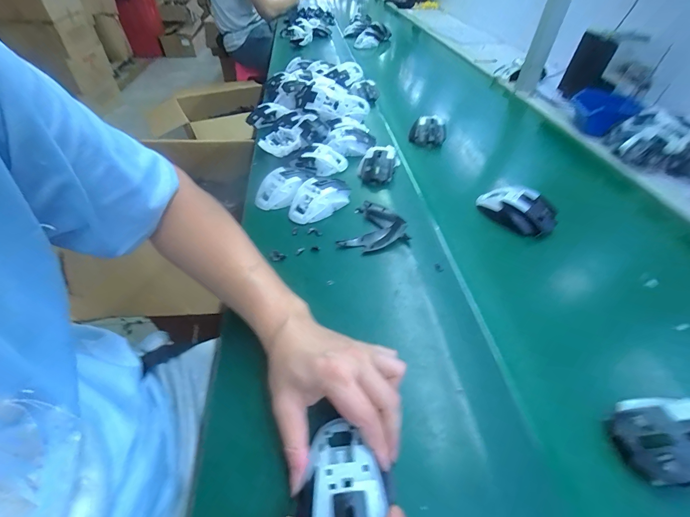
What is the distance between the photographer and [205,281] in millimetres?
352

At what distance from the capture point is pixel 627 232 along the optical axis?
0.615 m

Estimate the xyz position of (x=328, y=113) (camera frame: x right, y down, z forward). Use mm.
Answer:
(-36, -318, 676)

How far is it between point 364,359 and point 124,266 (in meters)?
0.525

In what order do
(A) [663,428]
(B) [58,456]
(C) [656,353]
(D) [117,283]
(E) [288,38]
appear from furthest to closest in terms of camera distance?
(E) [288,38] → (C) [656,353] → (D) [117,283] → (A) [663,428] → (B) [58,456]

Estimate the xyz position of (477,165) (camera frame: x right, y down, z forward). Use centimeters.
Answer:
(50.5, -35.6, 117.2)

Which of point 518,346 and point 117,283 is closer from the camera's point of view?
point 117,283

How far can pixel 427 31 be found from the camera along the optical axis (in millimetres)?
1609

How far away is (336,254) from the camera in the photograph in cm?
44.2

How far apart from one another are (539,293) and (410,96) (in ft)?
5.141

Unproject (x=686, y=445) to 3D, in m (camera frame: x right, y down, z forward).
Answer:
(0.279, 0.153, 0.252)

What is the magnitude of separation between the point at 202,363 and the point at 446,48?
1573mm

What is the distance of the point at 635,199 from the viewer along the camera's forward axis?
1.888ft

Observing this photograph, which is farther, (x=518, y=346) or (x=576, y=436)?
(x=518, y=346)

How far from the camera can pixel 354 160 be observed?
61.9cm

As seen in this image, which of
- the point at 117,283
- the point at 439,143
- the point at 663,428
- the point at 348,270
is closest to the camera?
the point at 663,428

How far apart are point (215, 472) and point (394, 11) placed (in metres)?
2.669

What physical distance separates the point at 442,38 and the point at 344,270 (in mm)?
1526

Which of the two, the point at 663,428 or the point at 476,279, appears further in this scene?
the point at 476,279

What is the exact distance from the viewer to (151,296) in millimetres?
592

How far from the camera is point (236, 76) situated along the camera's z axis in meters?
2.056

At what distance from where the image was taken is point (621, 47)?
2.406 ft

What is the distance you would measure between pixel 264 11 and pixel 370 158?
1.818 m
